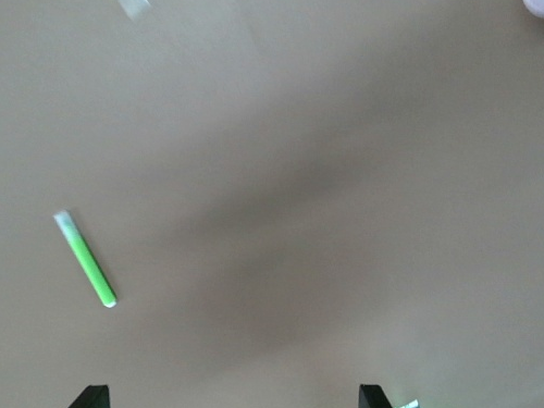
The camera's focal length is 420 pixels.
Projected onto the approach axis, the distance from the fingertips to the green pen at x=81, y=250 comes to 0.34 m.
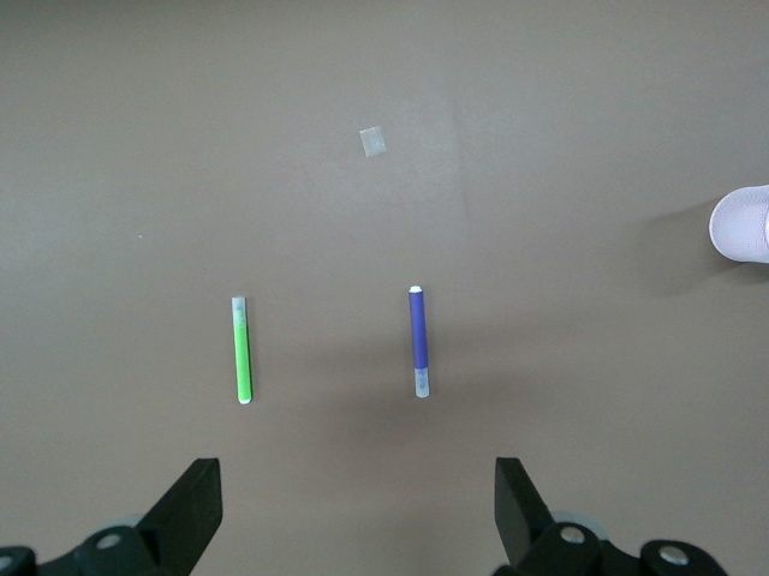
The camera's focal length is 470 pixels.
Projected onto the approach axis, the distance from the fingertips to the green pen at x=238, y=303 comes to 0.40 m.
